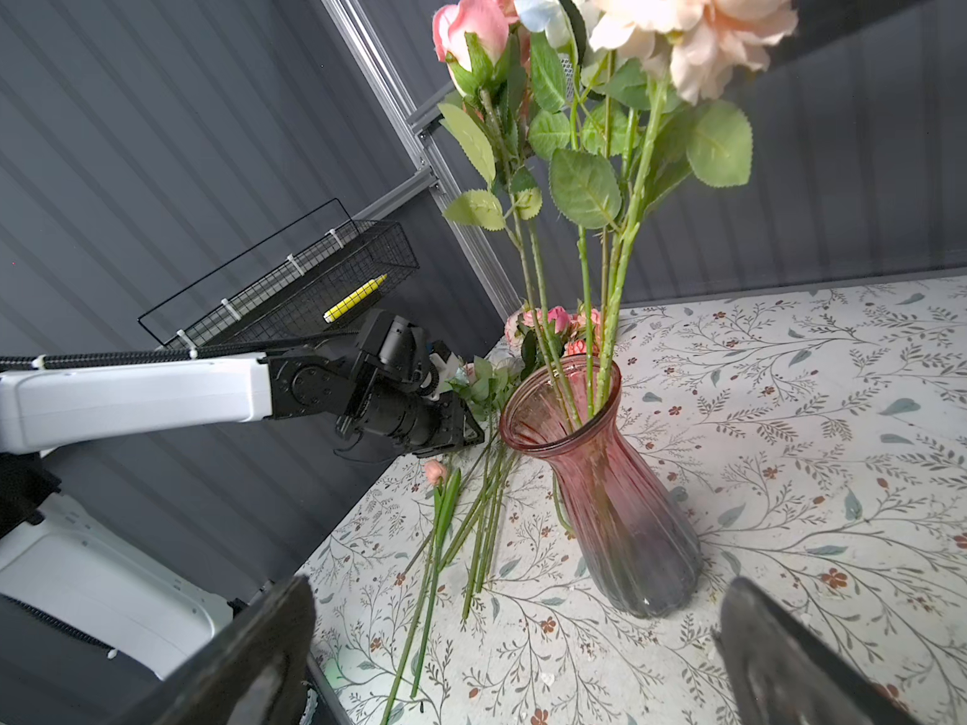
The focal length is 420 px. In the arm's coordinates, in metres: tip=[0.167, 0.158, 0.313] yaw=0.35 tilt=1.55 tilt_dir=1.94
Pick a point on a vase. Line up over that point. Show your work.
Vase: at (639, 544)
Going straight down, the gripper lands: below the picture
Offset right in the picture ~ 0.001 m
Offset up in the picture ~ 0.169 m
Picture right, in the arm's axes = (cos(yaw), sin(yaw)) = (cos(0.35), sin(0.35)) = (0.939, 0.343)
Picture up, in the arm's axes = (-sin(yaw), cos(yaw)) = (-0.343, 0.939)
Move = offset right * picture right + offset up * picture up = 0.001 * (0.939, 0.343) + 0.169 * (-0.343, 0.939) = (-0.057, 0.159) m
New position = tip + move = (0.167, 0.158) + (-0.057, 0.159) = (0.110, 0.317) m
Distance to move = sqrt((-0.057)**2 + 0.159**2) = 0.169 m
Already lined up (within 0.02 m)? 0.169 >= 0.02, so no
